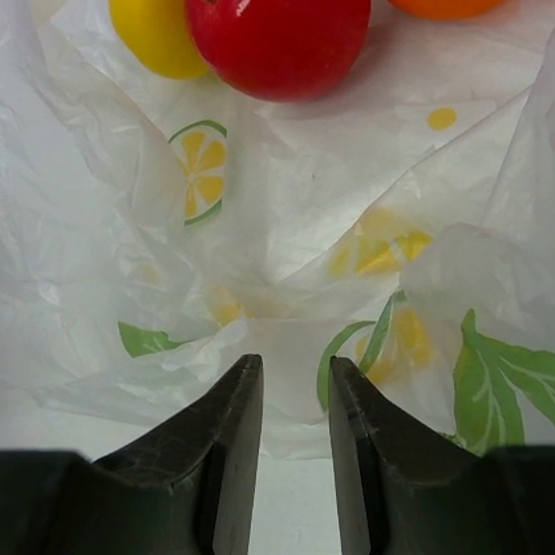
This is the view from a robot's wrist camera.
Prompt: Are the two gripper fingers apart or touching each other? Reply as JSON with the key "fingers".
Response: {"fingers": "apart"}

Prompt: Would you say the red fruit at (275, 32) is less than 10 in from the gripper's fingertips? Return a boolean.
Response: True

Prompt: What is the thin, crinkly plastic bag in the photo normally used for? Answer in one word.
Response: Carrying

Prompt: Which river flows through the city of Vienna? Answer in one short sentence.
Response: The Danube flows through Vienna.

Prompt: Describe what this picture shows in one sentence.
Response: Two dark gripper fingers point towards a crumpled whitish plastic bag printed with citrus slices and green leaves, with shiny red, yellow and orange fruit-like objects at the top edge.

